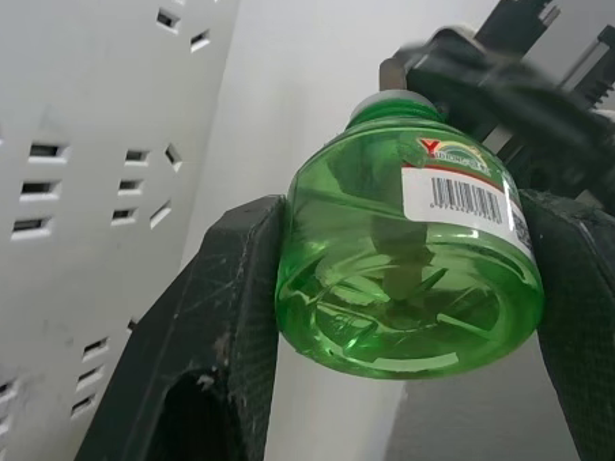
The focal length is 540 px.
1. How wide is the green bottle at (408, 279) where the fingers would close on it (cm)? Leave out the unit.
3.9
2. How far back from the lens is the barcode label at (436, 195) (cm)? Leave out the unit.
8.1
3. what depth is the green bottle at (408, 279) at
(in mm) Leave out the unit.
80
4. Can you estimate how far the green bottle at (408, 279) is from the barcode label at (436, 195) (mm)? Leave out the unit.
13
